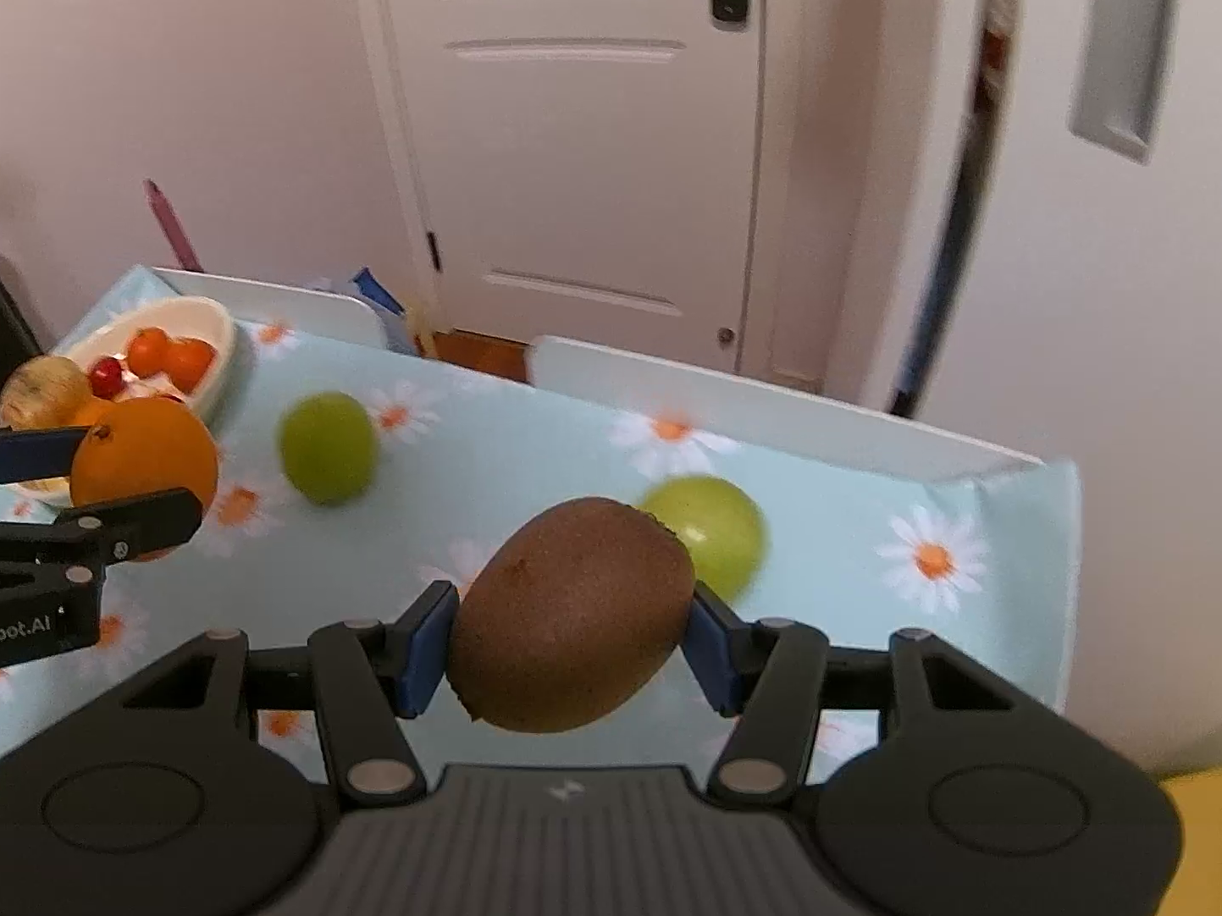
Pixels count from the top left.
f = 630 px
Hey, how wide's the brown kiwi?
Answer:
42 millimetres
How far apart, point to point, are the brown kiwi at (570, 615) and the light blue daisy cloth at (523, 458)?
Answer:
199 millimetres
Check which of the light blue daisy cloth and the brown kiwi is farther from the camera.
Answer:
The light blue daisy cloth
